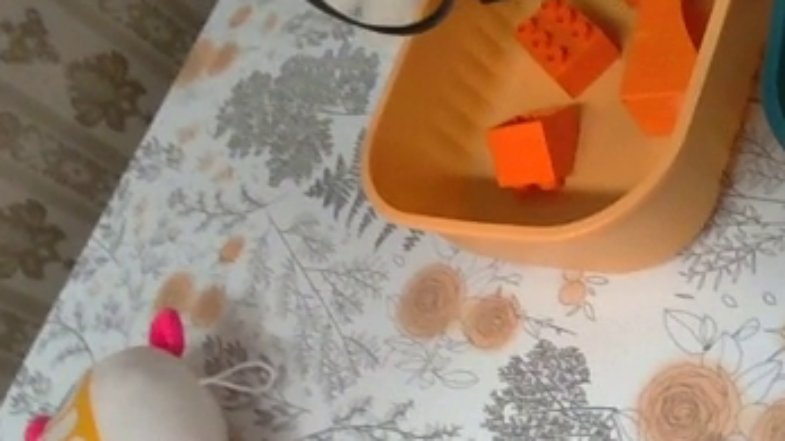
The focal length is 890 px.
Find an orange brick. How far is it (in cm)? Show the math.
Position in the image: (562, 35)
Edges: (542, 67), (589, 21)
Size in pixels = √((589 − 542)² + (67 − 21)²) = 66 px
Real size ≈ 3.1 cm
Distance from the camera = focal length × real size ÷ size in pixels = 890 × 3.1 ÷ 66 = 41.8 cm
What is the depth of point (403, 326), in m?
0.446
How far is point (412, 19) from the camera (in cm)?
50.9
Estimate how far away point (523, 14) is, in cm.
47.6
